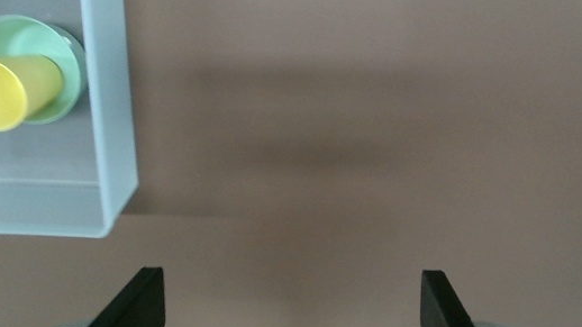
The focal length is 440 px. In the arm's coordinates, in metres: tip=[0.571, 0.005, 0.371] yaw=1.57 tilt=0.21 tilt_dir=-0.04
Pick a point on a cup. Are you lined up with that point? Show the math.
Cup: at (2, 92)
Spot straight below the gripper: (315, 69)
Gap right in the image ≈ -0.303 m
Gap up in the image ≈ 0.008 m (measured parallel to the ground, though from here the point appears below the landing spot)
Image right, in the arm's axes = (cos(yaw), sin(yaw)) = (cos(1.57), sin(1.57)) = (0.001, 1.000)
Image up, in the arm's axes = (-sin(yaw), cos(yaw)) = (-1.000, 0.001)
Move = gap right * image right + gap up * image up = -0.303 * (0.001, 1.000) + 0.008 * (-1.000, 0.001) = (-0.008, -0.303) m
Goal = tip + move = (0.571, 0.005) + (-0.008, -0.303) = (0.563, -0.298) m
Distance to move = sqrt((-0.008)^2 + (-0.303)^2) = 0.303 m
Lined up (within 0.02 m)? 0.303 >= 0.02, so no
